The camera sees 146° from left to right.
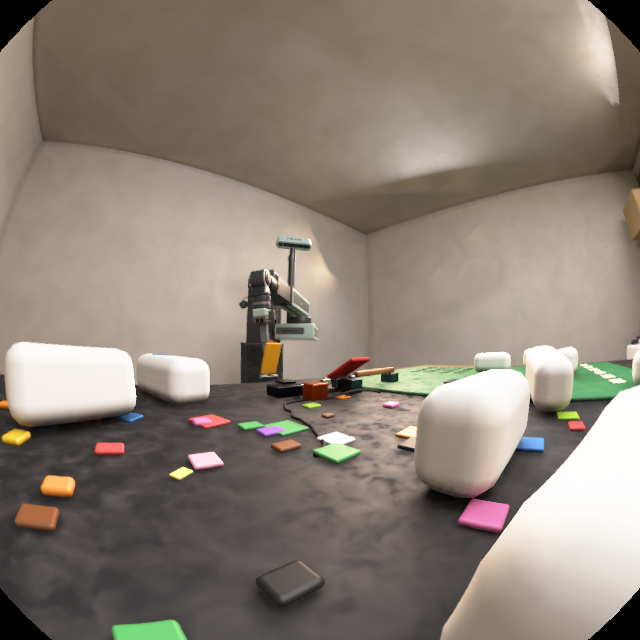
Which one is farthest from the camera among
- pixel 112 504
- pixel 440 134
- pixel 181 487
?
pixel 440 134

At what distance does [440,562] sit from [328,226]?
3300mm

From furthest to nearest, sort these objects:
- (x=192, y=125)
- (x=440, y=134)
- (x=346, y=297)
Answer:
(x=346, y=297)
(x=440, y=134)
(x=192, y=125)

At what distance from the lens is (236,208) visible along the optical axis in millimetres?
2248

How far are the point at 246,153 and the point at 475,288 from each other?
2.677 meters

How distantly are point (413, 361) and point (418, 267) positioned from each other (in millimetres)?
1169

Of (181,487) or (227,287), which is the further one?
(227,287)

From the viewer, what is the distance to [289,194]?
257.7 centimetres

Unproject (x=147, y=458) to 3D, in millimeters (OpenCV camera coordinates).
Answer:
(-229, 184, 243)

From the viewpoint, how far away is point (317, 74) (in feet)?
3.499

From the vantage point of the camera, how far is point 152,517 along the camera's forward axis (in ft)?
0.447

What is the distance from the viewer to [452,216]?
2.589m

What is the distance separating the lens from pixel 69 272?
121.1cm

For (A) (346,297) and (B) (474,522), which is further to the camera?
(A) (346,297)

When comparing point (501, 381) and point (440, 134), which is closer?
point (501, 381)

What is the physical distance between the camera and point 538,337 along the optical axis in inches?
71.32

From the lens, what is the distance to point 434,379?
97.8cm

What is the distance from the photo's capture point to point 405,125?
1.479m

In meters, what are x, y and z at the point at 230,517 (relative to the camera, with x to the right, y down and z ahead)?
(-0.080, 0.177, 0.166)

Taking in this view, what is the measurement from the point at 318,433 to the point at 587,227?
3.046 metres

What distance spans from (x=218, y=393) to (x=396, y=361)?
8.852 feet

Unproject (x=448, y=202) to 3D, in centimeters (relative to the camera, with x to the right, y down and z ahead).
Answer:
(153.4, -140.3, 250.8)

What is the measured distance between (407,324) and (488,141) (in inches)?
89.49
